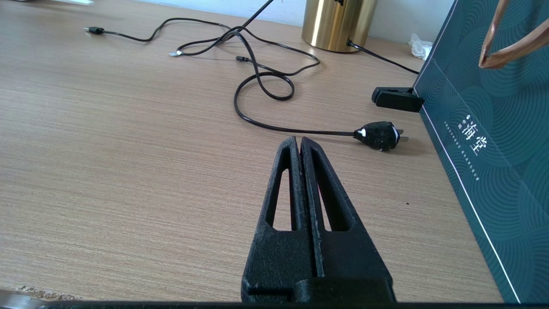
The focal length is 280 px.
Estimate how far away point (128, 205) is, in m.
0.221
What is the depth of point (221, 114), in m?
0.330
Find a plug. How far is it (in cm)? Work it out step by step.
Location: (378, 134)
Edges: (353, 136), (400, 136)
Size in the image = 400 - 353 = 47 px
Actual size ~ 5.2 cm
Depth = focal length * actual size / size in the image = 280 * 5.2 / 47 = 31.0 cm
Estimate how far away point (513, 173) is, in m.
0.211
